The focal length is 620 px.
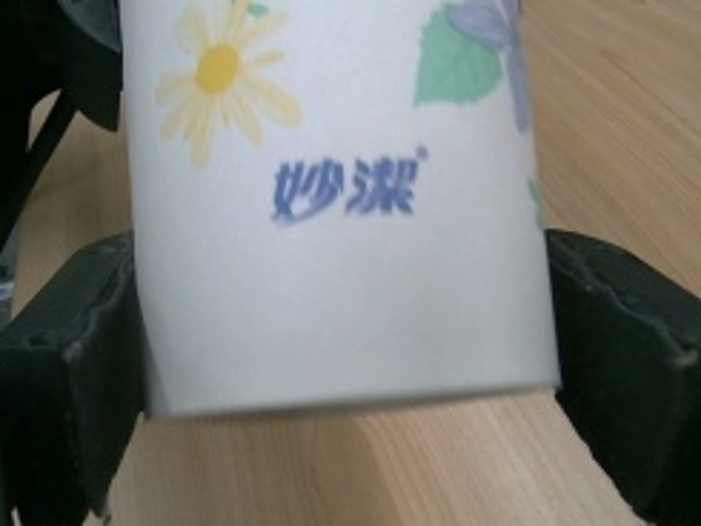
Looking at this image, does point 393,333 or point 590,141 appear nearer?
point 393,333

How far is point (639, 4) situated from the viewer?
40.2 cm

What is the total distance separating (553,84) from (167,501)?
28.9cm

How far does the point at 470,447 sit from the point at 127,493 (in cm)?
11.9

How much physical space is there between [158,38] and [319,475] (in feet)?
0.558

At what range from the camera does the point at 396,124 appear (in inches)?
2.78

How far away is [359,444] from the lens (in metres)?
0.218

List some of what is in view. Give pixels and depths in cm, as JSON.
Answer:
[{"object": "printed wall", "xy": [333, 167], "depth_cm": 6.9}]

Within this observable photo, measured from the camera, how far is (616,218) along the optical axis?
277 millimetres

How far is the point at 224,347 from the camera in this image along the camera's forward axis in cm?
7.1

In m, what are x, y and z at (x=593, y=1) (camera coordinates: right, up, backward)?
(0.157, 0.171, -0.412)

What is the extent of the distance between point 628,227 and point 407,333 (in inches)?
9.16

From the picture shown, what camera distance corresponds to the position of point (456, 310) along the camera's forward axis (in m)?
0.071

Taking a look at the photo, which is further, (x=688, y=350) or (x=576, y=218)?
(x=576, y=218)

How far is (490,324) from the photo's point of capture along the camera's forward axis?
0.239ft

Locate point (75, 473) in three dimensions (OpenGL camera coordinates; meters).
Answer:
(-0.031, -0.024, -0.068)

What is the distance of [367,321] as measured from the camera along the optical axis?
0.069 metres
